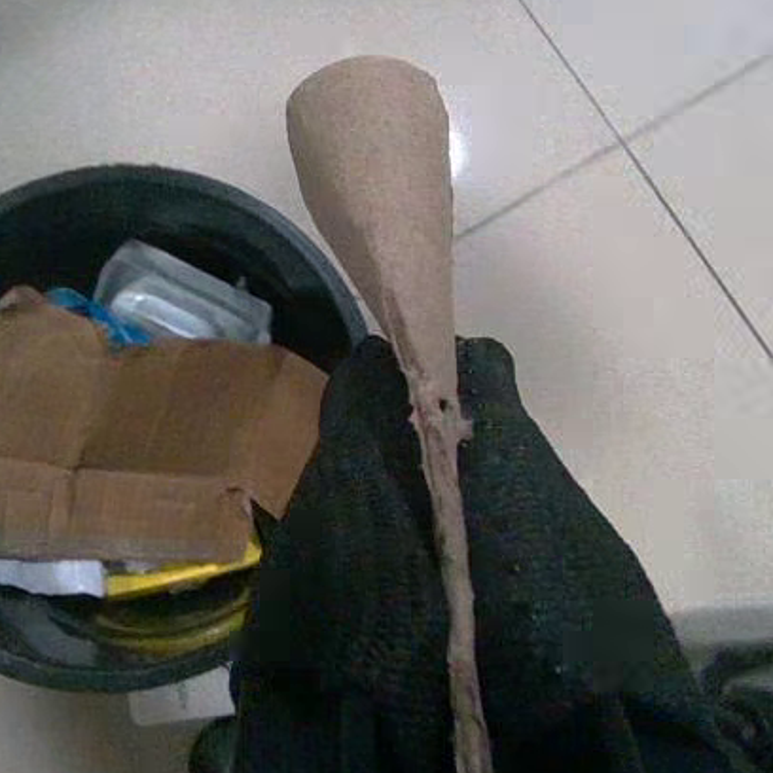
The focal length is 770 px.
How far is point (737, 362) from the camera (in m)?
0.654
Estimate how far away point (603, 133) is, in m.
0.691
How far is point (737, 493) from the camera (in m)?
0.624
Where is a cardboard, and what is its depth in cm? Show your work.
Location: (95, 451)
Edge pixels: (89, 558), (137, 347)
Size in the image = √((137 − 89)² + (558 − 347)²) = 216 px
Actual size ≈ 11.1 cm
Distance = focal length × actual size / size in the image = 770 × 11.1 / 216 = 39.6 cm
